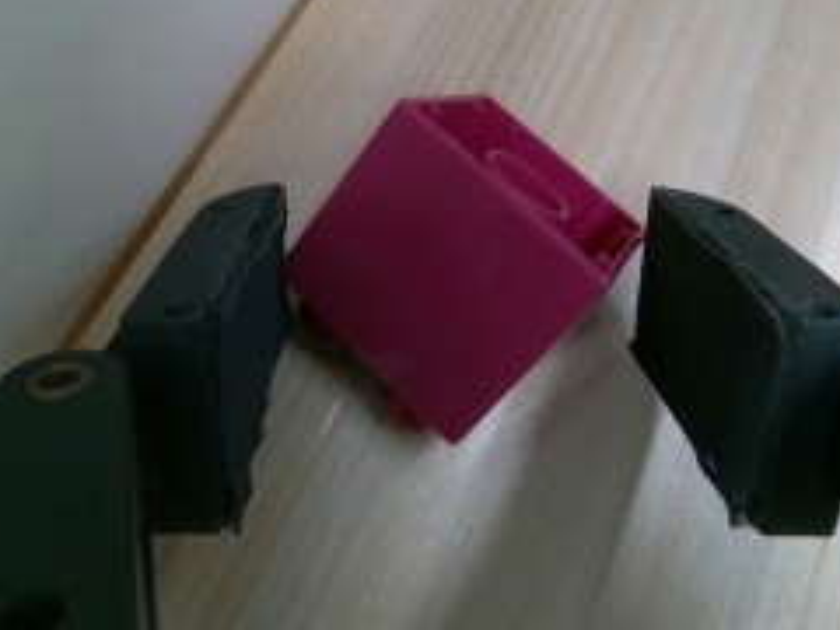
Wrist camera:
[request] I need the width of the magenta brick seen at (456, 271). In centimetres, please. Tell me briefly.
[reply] About 2.8 cm.
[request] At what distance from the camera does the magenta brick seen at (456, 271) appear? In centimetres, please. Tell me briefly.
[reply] I'd say 8.0 cm.
